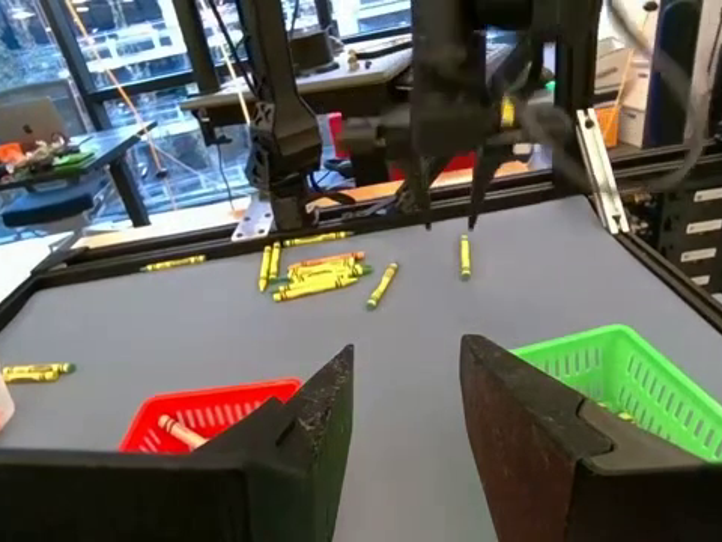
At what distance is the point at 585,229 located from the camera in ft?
1.814

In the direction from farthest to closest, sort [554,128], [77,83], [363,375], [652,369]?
[77,83]
[363,375]
[554,128]
[652,369]

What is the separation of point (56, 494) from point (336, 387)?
4.8 cm

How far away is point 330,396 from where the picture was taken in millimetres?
75

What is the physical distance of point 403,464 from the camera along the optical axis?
1.057ft

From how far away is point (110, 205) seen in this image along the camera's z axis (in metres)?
2.862

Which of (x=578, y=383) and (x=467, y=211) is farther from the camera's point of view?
(x=467, y=211)

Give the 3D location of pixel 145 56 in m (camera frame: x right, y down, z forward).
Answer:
(-1.377, -1.368, 3.074)

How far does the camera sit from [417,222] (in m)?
0.631

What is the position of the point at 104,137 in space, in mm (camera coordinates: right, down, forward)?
(-1154, -599, 2164)

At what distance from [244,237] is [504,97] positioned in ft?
1.318

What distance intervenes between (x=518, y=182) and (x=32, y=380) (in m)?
0.609

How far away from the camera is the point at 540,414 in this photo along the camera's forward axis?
6.9cm

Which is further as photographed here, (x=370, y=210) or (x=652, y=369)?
(x=370, y=210)

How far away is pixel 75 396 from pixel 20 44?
3488mm

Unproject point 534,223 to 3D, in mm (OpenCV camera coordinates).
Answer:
(207, -56, 584)

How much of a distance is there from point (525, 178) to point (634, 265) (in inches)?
8.59

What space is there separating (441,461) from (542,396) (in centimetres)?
26.8

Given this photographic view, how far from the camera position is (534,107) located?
0.374 meters

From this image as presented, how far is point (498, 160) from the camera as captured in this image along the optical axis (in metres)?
0.388

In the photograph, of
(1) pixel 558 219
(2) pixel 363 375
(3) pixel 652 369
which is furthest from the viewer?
(1) pixel 558 219

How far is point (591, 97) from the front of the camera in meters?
0.563

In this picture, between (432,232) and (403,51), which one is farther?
(403,51)
